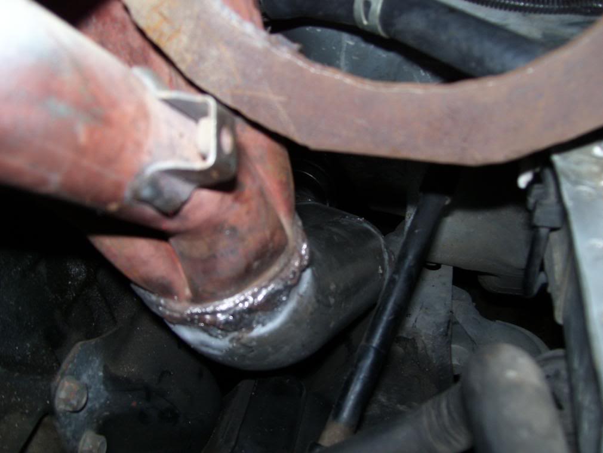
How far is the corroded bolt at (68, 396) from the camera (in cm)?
40.0
